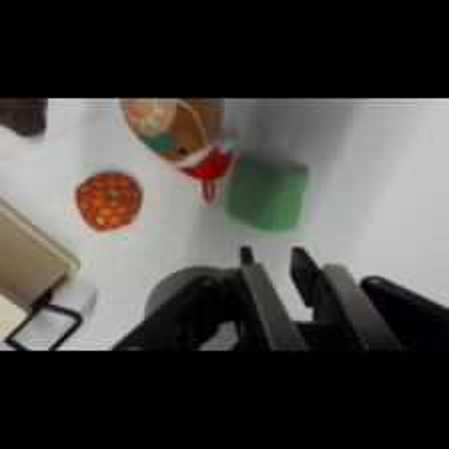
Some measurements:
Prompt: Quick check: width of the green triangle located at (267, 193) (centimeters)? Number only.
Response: 9.1

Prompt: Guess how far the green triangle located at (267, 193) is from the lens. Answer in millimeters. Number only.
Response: 283

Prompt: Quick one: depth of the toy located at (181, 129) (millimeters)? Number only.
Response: 226

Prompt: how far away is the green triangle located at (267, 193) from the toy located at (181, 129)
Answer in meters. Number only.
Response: 0.119

